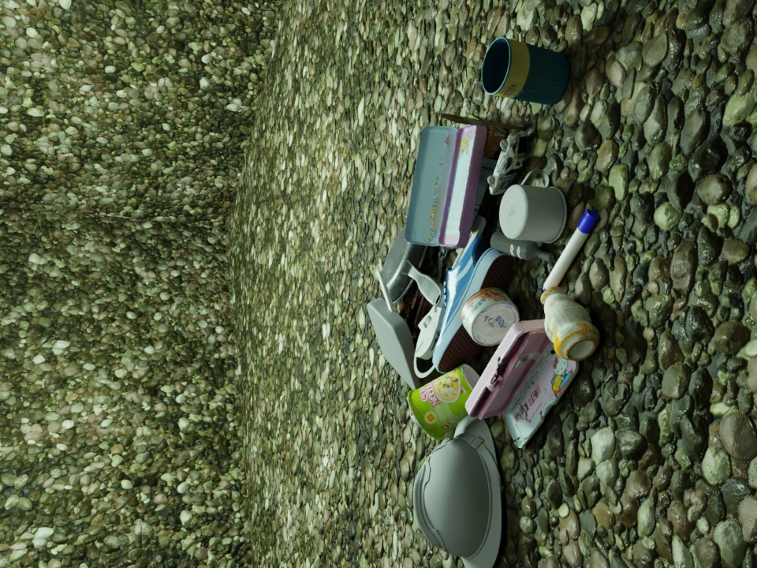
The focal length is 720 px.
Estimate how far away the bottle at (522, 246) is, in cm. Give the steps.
Endpoints: (490, 239), (553, 258)
Physical span ~ 10.0 cm
Span in pixels = sqrt((553 - 490)**2 + (258 - 239)**2) = 66 px
Depth = focal length * physical span / span in pixels = 720 * 10.0 / 66 = 109.1 cm
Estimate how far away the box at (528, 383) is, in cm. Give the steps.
Endpoints: (543, 320), (479, 418)
Physical span ~ 17.1 cm
Span in pixels = sqrt((543 - 479)**2 + (418 - 320)**2) = 117 px
Depth = focal length * physical span / span in pixels = 720 * 17.1 / 117 = 105.2 cm
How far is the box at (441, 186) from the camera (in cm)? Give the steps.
Endpoints: (454, 127), (435, 245)
Physical span ~ 20.7 cm
Span in pixels = sqrt((454 - 435)**2 + (245 - 127)**2) = 120 px
Depth = focal length * physical span / span in pixels = 720 * 20.7 / 120 = 124.2 cm
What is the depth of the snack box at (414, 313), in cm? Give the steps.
Endpoints: (413, 280), (413, 343)
Physical span ~ 12.9 cm
Span in pixels = 343 - 280 = 63 px
Depth = focal length * physical span / span in pixels = 720 * 12.9 / 63 = 147.4 cm
